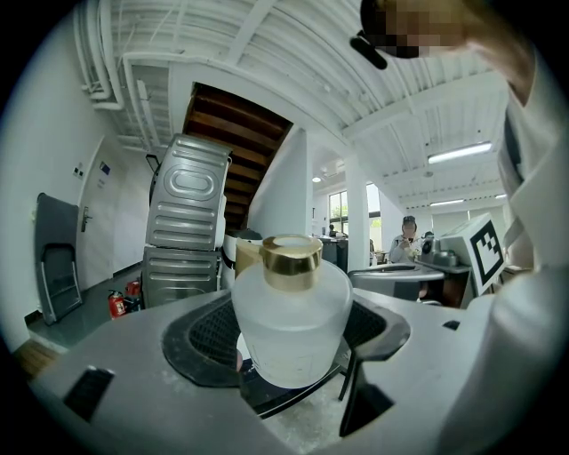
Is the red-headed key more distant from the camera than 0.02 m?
No red-headed key in this image

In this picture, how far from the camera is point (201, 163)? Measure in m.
0.83

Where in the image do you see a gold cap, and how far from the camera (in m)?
(291, 259), 0.06 m

